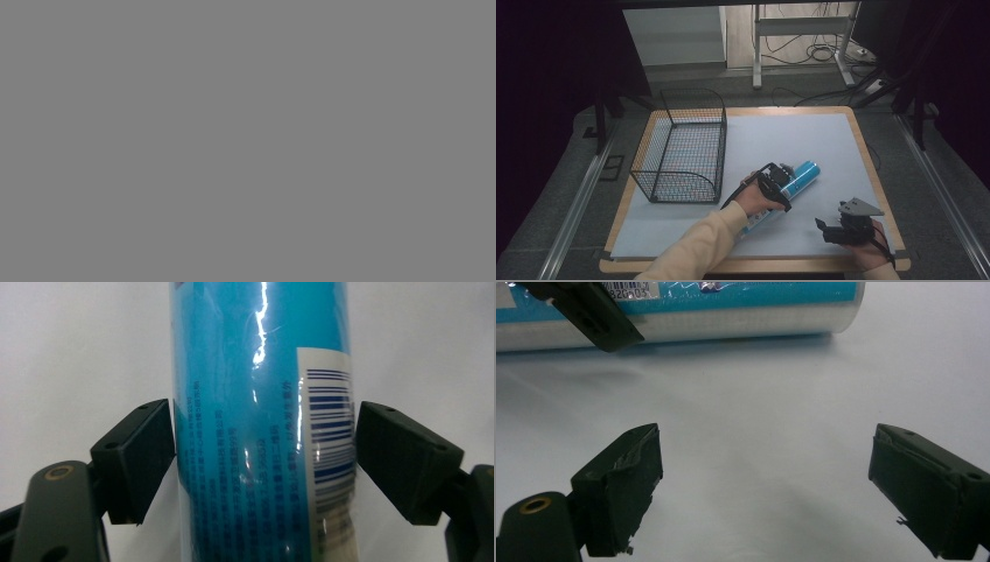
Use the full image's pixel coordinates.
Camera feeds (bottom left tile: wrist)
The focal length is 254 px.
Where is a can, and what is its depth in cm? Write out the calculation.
Position in the image: (245, 370)
Edge pixels: (177, 423), (355, 420)
Span in the image = sqrt((355 - 177)^2 + (423 - 420)^2) = 178 px
Actual span: about 5.1 cm
Distance from the camera = focal length * actual span / span in the image = 254 * 5.1 / 178 = 7.3 cm
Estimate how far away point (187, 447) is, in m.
0.070
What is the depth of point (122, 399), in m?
0.119
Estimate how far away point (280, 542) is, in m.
0.065
